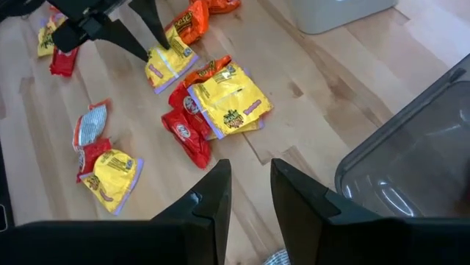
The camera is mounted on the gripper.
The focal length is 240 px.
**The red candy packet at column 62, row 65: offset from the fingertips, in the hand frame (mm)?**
Left 294mm, up 20mm and forward 310mm

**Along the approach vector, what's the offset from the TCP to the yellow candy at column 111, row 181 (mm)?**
Roughly 168mm

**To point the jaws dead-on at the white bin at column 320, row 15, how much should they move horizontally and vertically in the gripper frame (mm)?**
Right 98mm and up 87mm

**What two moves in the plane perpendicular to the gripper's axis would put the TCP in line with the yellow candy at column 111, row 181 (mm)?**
Left 167mm and down 112mm

